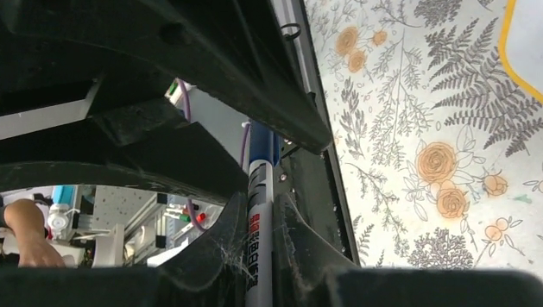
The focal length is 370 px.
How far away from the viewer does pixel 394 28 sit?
0.428m

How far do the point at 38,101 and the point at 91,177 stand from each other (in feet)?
0.120

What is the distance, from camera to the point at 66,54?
0.129m

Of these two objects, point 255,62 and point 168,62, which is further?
point 255,62

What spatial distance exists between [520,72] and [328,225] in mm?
252

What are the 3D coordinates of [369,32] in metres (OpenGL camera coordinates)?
(0.120, 0.150, -0.462)

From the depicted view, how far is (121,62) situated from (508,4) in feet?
0.854

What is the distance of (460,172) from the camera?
333 millimetres

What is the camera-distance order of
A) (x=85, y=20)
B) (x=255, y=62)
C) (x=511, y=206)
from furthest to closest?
(x=511, y=206)
(x=255, y=62)
(x=85, y=20)

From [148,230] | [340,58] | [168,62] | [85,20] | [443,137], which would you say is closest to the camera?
[85,20]

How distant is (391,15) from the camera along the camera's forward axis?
438 mm

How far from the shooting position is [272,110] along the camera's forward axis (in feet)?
0.452

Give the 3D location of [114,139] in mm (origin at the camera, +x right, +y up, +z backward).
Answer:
(-69, 6, -161)

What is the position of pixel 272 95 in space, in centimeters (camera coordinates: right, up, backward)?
(0.0, 2.2, -14.1)

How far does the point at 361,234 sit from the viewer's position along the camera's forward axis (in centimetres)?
40.7

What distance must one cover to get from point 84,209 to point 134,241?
4.429ft

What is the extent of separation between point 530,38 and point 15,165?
1.015ft

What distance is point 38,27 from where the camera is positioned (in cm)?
9.4

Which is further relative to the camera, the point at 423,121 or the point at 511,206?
the point at 423,121

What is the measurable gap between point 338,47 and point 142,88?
375mm

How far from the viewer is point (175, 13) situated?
11.2cm

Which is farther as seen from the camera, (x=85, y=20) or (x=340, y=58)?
(x=340, y=58)

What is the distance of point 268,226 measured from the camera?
103 millimetres
